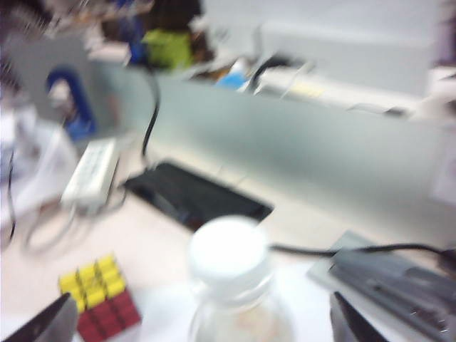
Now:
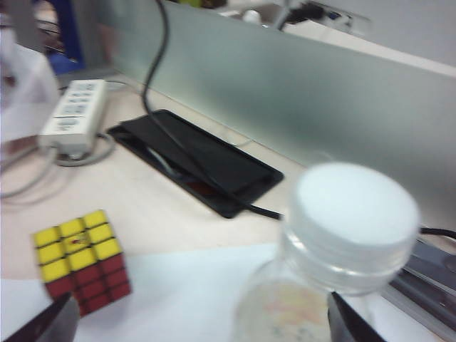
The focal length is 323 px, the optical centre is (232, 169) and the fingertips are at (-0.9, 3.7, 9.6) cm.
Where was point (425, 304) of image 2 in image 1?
[397, 312]
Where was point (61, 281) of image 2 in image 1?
[82, 317]
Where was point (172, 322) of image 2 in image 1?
out of view
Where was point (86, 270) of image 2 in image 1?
[100, 306]
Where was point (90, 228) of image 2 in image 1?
[102, 271]
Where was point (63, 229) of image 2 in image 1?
[82, 274]
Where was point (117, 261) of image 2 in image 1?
[125, 297]
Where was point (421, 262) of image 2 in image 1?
[385, 276]
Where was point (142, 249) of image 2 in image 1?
[149, 284]
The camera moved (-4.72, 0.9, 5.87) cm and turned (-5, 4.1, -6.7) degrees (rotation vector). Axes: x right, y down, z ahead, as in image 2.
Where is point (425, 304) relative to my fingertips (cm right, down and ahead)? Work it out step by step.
Same point in image 1: (397, 312)
Lens distortion: small
With the camera's turn undone = (397, 312) rotated by (5, -4.1, 6.7) degrees = (349, 291)
Disparity in x = 349 − 425 = -76 px
Pixels from centre = 349 − 232 = 117 px
Depth = (focal length × move right − pixels from centre × move ahead) / disparity = (323 × (-4.72) − 117 × 5.87) / (-76) = (-1524.56 − 686.79) / (-76) = -2211.35 / (-76) = 29.1 cm
Right of the camera = (x − centre x) × depth / focal length = (425 − 232) × 29.1 / 323 = 17.4 cm
Down from the camera = (y − centre y) × depth / focal length = (304 − 169) × 29.1 / 323 = 12.2 cm
From the fingertips = (right, down, depth) − fingertips = (17.4, 12.2, 29.1) − (-0.9, 3.7, 9.6) = (18.3, 8.5, 19.5) cm
Between the fingers? no
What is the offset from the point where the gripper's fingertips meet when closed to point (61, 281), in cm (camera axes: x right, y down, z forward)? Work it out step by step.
Same point in image 1: (82, 317)
Lens distortion: small
With the camera's turn undone = (82, 317) rotated by (5, -4.1, 6.7) degrees = (44, 269)
Disparity in x = 44 − 61 = -17 px
Pixels from centre = 44 − 232 = -188 px
Depth = (focal length × move right − pixels from centre × move ahead) / disparity = (323 × (-4.72) − (-188) × 5.87) / (-17) = (-1524.56 − (-1103.56)) / (-17) = -421 / (-17) = 24.8 cm
Right of the camera ≈ -13.0 cm
Down from the camera ≈ 8.5 cm
From the fingertips = (right, down, depth) − fingertips = (-13.0, 8.5, 24.8) − (-0.9, 3.7, 9.6) = (-12.1, 4.8, 15.2) cm
Between the fingers? no
